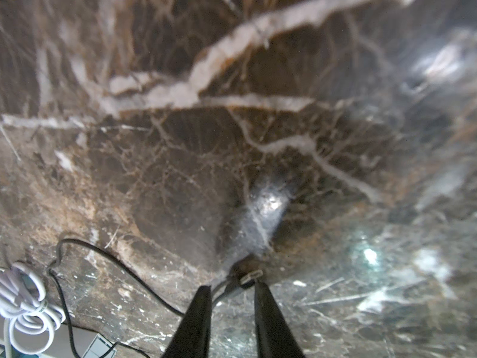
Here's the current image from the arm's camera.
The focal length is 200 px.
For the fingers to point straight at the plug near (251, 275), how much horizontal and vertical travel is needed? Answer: Lining up the fingers on the plug near (251, 275) means moving them 0.8 cm to the right and 0.7 cm up.
